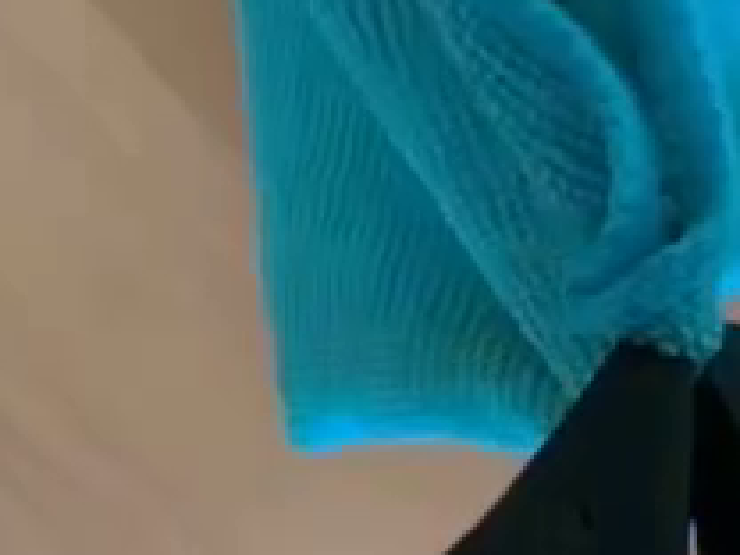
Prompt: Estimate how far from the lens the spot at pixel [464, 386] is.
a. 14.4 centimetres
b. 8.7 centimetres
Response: a

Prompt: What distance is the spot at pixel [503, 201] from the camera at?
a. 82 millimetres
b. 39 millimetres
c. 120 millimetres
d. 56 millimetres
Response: c

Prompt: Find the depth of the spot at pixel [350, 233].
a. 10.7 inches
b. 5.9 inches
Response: b

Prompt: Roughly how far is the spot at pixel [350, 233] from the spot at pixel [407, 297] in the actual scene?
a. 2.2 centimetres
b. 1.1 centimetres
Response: b

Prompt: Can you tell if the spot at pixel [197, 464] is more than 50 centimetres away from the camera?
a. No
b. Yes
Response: a

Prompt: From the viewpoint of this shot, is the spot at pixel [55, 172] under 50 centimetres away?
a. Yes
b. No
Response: a

